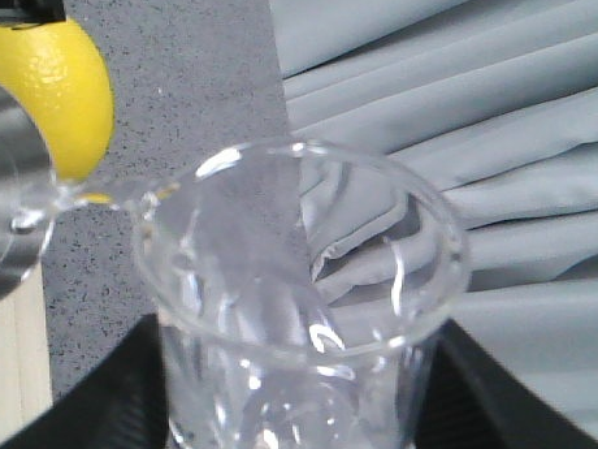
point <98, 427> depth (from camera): 79 mm
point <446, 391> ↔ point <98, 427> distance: 50 mm
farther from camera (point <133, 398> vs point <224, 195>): point <224, 195>
